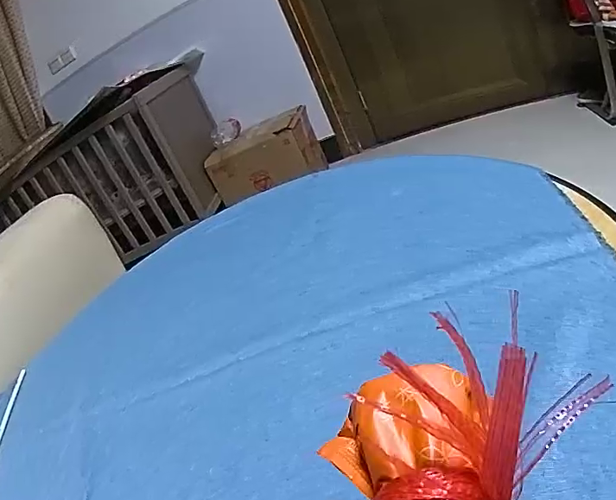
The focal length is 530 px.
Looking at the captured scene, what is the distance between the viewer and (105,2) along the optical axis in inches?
98.55

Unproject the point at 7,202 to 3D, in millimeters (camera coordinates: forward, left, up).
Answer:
(2321, 1489, 323)

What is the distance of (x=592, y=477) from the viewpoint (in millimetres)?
244

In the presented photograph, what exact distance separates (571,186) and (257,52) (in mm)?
2368

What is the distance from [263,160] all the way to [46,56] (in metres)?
1.540

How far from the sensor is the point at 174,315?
0.657 metres

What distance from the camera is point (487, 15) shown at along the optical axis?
244.7 cm

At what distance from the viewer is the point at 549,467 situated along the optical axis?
0.862 feet

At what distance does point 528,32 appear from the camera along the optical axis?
8.056ft

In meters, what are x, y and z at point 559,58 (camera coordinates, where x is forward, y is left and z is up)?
(2.496, -1.253, 1.106)

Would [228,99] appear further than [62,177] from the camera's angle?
Yes

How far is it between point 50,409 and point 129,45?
2.473 meters

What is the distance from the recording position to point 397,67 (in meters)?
2.654

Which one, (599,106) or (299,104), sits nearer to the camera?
(599,106)

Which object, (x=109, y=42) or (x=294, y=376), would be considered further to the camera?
(x=109, y=42)

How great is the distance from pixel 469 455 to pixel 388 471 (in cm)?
1.9

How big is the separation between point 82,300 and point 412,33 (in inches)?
85.64

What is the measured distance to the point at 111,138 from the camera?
2.158 m

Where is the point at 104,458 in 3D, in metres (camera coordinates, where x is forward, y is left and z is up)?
(0.477, 0.214, -0.193)

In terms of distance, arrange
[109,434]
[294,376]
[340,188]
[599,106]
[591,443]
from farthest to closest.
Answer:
[599,106] > [340,188] > [109,434] > [294,376] > [591,443]

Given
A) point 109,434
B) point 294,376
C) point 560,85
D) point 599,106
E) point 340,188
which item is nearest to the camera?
point 294,376

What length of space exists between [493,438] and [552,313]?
0.961ft

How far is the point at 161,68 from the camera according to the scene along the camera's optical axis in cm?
236.2
